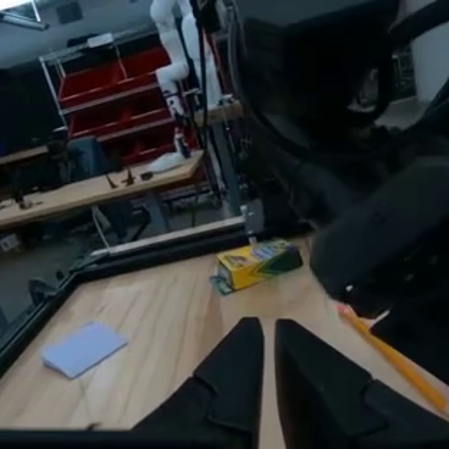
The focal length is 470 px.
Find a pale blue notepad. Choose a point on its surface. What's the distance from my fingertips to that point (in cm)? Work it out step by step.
Where the fingertips would meet: at (275, 345), depth ≈ 11.0 cm
Pale blue notepad: at (82, 350), depth ≈ 57.3 cm
Ahead = object depth − fingertip depth = 57.3 − 11.0 = 46.3 cm
Right of the fingertips ≈ -19.4 cm
Down from the fingertips ≈ 8.7 cm
Straight-line distance = √(ahead² + right² + down²) = √(46.3² + (-19.4)² + 8.7²) = 50.9 cm
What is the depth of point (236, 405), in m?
0.07
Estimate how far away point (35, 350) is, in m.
0.62
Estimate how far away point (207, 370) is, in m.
0.08
